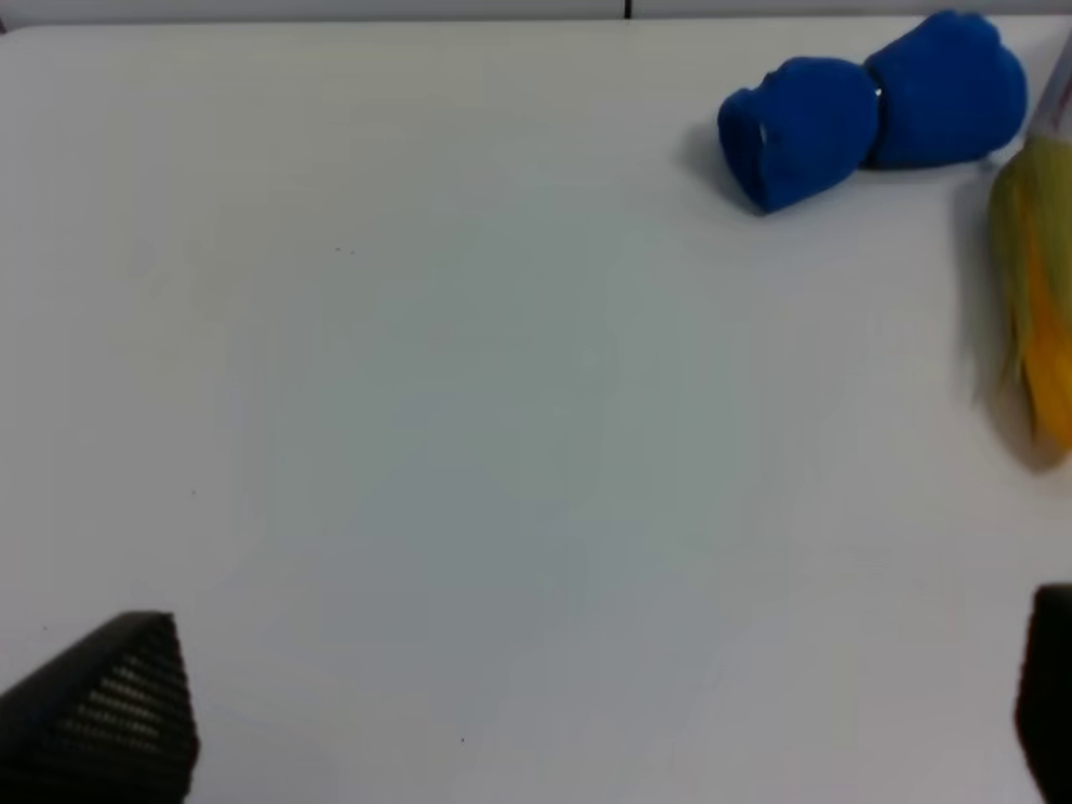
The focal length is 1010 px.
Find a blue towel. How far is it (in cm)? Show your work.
Location: (940, 99)
Edge pixels: (726, 158), (1020, 66)
Apparent size = √((1020 - 726)² + (158 - 66)²) = 308 px
True size ≈ 16.8 cm
Distance from the camera = focal length · true size / apparent size = 1010 · 16.8 / 308 = 55.1 cm
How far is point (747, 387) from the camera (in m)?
0.487
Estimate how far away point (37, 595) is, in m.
0.409
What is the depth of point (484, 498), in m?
0.443
